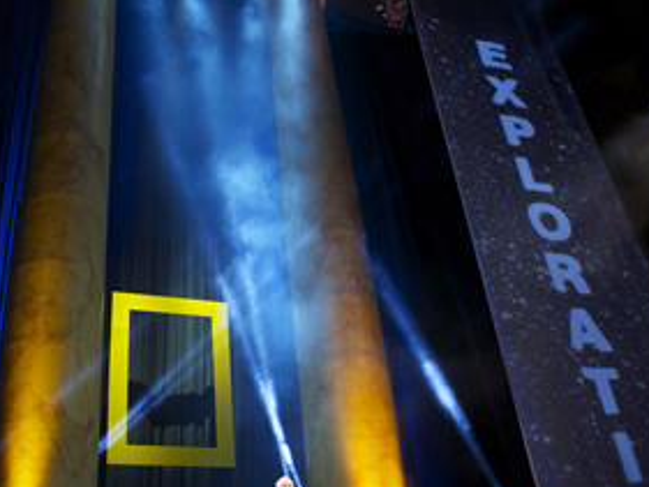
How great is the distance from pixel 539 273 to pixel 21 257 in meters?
5.98

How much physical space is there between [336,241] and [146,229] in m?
3.51

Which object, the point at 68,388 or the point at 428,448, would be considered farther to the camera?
the point at 428,448

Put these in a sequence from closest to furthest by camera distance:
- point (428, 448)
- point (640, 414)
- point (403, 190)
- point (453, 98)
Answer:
point (640, 414), point (453, 98), point (428, 448), point (403, 190)

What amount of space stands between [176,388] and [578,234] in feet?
19.4

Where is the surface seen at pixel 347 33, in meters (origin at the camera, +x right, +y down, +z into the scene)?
(0.43, -4.81, 16.96)

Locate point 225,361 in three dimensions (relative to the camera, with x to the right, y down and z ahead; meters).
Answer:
(-1.61, 1.89, 11.21)

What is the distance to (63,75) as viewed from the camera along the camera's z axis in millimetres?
9713

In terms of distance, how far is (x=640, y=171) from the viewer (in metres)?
14.9

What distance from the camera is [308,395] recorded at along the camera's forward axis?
982 centimetres

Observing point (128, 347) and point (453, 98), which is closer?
point (453, 98)

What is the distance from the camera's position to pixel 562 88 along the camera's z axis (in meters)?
9.80

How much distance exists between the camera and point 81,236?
28.7 ft

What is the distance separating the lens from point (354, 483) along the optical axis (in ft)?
29.4

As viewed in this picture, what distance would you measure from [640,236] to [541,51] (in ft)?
18.7

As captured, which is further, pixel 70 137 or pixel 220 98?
pixel 220 98

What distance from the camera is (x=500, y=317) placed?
7288mm

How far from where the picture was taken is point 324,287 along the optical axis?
33.9 feet

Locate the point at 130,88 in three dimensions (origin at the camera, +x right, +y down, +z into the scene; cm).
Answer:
(-380, -302, 1358)

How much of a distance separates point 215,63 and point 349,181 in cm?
509

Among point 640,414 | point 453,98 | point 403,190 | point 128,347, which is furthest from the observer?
point 403,190

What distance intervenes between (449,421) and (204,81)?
8.06m

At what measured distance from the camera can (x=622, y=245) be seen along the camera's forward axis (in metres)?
8.59
